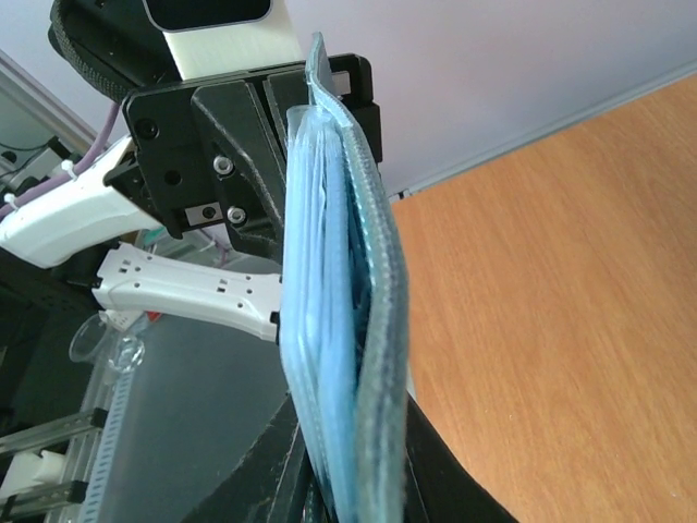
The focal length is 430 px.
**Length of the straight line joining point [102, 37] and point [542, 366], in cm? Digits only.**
46.1

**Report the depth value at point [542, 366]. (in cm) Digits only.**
44.7

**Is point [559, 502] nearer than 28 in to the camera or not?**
yes

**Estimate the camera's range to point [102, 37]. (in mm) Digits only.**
201

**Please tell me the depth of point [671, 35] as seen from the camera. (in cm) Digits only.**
59.1

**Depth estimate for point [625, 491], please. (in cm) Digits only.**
35.9

